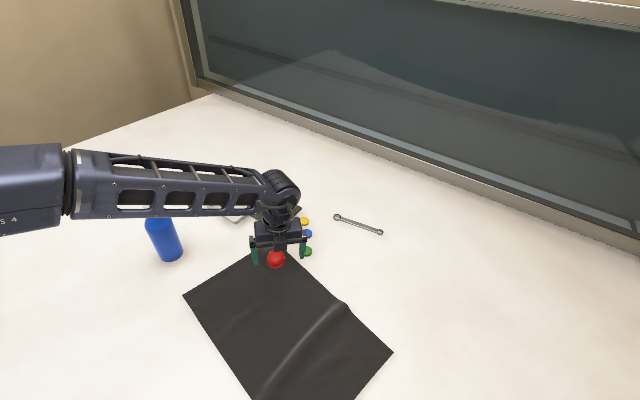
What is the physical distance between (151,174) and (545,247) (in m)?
1.182

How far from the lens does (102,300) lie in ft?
2.388

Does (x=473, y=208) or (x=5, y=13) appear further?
(x=5, y=13)

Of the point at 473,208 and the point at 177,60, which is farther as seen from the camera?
the point at 177,60

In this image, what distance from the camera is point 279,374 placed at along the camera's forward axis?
0.618 meters

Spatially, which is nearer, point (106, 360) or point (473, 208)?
point (106, 360)

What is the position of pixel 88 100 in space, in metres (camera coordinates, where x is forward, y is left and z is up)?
(1.697, 1.379, 0.593)

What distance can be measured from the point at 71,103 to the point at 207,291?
5.348 ft

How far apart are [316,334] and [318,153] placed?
82.6 centimetres

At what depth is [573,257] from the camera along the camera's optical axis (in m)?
0.954

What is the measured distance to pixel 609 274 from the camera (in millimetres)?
911

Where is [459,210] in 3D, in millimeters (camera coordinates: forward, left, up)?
(1089, -533, -40)

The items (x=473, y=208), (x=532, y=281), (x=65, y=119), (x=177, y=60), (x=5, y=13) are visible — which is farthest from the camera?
(x=177, y=60)

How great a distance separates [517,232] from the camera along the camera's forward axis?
3.356 ft

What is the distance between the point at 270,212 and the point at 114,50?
1.836 metres

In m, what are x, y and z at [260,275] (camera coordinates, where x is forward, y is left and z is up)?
(0.811, 0.169, -0.215)

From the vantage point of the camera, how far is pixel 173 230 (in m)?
0.777

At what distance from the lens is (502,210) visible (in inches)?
43.59

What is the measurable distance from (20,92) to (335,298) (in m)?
1.876

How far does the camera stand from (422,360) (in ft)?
2.221

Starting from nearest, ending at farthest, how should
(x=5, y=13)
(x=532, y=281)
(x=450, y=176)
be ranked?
(x=532, y=281)
(x=450, y=176)
(x=5, y=13)

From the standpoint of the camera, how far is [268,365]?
0.642 meters

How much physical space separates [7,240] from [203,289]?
0.625 m
